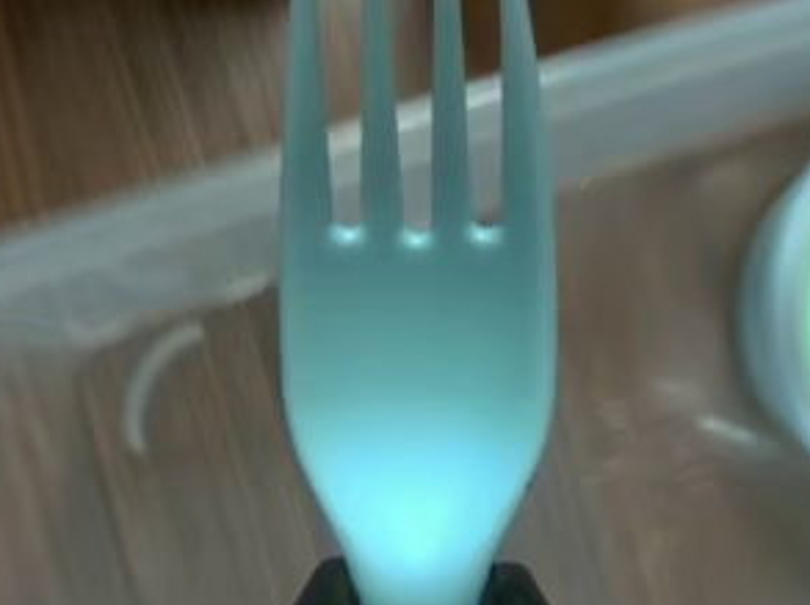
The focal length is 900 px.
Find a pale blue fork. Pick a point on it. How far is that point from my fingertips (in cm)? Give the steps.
Where the fingertips would meet: pixel (438, 602), depth ≈ 9.5 cm
Pale blue fork: pixel (421, 308), depth ≈ 8.6 cm
Forward = object depth − fingertip depth = 8.6 − 9.5 = -0.9 cm
Right of the fingertips ≈ -0.2 cm
Down from the fingertips ≈ -3.1 cm
Total distance = √(forward² + right² + down²) = √((-0.9)² + (-0.2)² + (-3.1)²) = 3.2 cm
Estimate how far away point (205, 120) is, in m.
0.260
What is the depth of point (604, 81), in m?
0.183
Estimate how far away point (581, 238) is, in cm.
27.1
